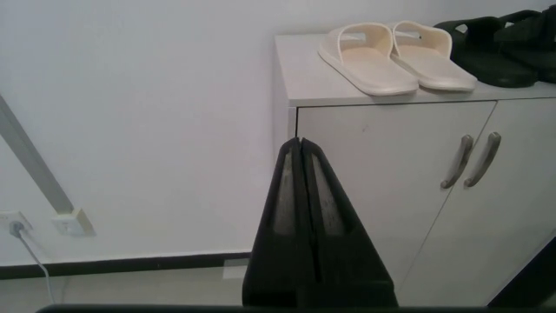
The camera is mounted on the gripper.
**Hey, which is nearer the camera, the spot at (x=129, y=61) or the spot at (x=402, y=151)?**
The spot at (x=402, y=151).

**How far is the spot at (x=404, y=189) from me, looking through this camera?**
Around 311 millimetres.

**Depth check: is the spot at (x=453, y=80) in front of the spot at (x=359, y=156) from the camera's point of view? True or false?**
True.

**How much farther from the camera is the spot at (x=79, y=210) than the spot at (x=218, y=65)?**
Around 135 millimetres.

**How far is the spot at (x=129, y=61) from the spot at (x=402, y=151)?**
Around 381 millimetres.

